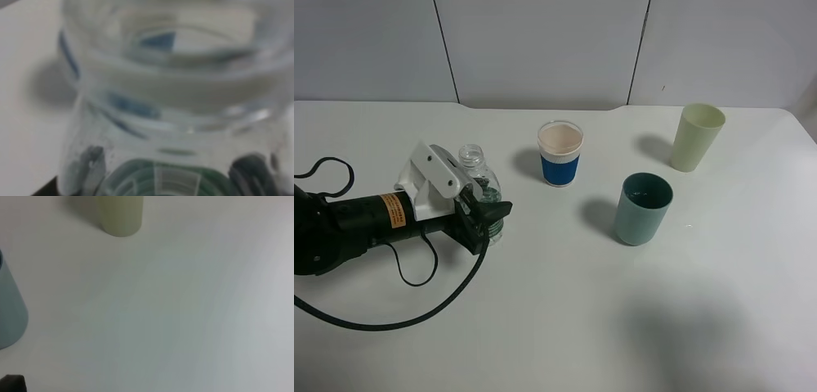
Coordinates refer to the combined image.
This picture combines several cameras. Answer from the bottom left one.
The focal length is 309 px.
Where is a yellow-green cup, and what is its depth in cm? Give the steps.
Pixel: (118, 198)
Endpoints: (95, 199), (143, 199)
Size in the image = 143 - 95 = 48 px
Actual size: about 6.0 cm
Distance = focal length * actual size / size in the image = 309 * 6.0 / 48 = 38.6 cm
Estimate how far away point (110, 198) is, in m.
0.37
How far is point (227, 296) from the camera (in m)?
0.38
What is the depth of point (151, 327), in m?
0.35
